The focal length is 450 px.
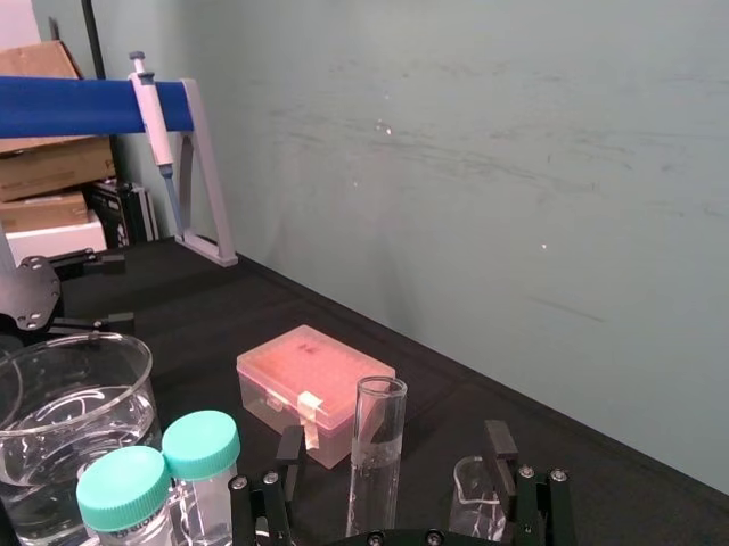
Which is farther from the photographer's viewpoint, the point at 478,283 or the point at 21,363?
the point at 478,283

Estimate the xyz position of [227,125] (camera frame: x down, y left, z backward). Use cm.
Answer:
(-41.5, 38.0, -119.6)

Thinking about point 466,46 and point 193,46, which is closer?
point 466,46

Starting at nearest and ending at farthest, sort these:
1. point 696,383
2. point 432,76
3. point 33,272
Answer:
1. point 33,272
2. point 696,383
3. point 432,76

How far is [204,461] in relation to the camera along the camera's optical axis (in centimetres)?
20.1

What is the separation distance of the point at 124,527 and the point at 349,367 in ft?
0.726

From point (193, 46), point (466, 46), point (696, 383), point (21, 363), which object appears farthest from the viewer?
point (193, 46)

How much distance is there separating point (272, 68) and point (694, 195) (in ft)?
2.785

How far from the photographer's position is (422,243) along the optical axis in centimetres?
84.2

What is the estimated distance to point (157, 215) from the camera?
171.2 cm

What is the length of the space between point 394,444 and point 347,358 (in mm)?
241

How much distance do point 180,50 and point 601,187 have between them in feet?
3.920

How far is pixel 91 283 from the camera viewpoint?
2.131ft

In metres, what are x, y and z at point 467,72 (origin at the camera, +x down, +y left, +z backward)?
(-0.319, -0.151, -0.683)

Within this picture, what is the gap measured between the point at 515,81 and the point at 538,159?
0.116 m

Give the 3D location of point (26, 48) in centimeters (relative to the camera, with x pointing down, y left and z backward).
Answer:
(-75.2, 110.8, -144.2)

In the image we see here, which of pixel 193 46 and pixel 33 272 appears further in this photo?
pixel 193 46

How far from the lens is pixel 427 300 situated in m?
0.873

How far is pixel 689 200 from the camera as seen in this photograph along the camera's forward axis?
1.753 feet

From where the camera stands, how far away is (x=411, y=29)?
727mm

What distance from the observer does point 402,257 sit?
88.6cm

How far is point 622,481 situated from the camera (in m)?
0.347

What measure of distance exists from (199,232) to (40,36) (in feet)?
5.137
